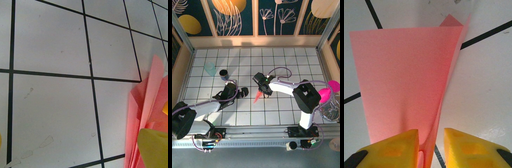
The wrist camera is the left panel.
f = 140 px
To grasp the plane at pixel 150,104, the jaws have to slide right.
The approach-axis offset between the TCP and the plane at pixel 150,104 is 11.4 cm.
